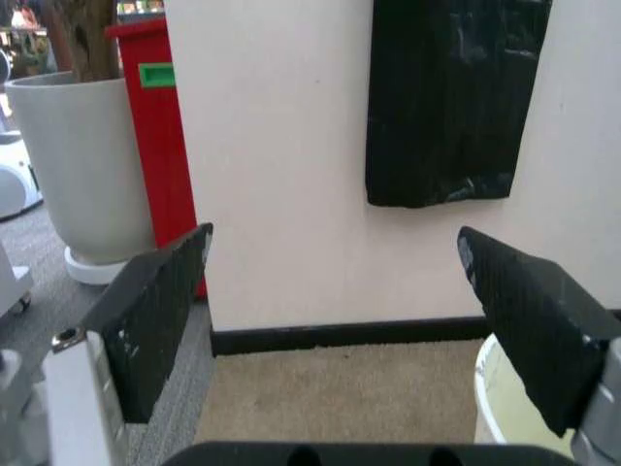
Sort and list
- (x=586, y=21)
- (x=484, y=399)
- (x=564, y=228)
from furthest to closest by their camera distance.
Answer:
(x=564, y=228) → (x=586, y=21) → (x=484, y=399)

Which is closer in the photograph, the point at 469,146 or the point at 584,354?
the point at 584,354

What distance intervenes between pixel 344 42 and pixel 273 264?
392 millimetres

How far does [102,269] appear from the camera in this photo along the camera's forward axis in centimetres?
94.9

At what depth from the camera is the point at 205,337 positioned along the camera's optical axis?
0.875 meters

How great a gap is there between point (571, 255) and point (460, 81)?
46.9 centimetres

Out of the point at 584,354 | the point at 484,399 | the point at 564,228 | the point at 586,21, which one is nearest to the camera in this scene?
the point at 584,354

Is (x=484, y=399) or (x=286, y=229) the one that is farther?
(x=286, y=229)

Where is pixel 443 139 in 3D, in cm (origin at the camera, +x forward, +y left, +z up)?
(60.6, -26.1, 13.8)

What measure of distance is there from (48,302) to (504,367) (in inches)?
49.34

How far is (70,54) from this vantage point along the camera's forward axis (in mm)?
869

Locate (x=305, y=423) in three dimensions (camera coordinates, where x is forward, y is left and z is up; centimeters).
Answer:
(67.4, 0.8, -30.6)

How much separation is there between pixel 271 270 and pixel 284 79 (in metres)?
0.326

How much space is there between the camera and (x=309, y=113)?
0.632 metres

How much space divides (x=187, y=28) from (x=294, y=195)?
1.032 feet

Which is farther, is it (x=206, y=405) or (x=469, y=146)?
(x=206, y=405)

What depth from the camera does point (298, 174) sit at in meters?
0.673

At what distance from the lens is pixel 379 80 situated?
22.62 inches

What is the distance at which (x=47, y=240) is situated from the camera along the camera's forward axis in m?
1.328

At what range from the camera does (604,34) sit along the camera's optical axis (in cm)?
59.5

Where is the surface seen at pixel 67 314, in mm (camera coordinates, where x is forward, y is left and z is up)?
(954, 742, -183)

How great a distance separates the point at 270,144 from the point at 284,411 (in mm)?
438

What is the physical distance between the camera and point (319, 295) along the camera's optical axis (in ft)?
2.549
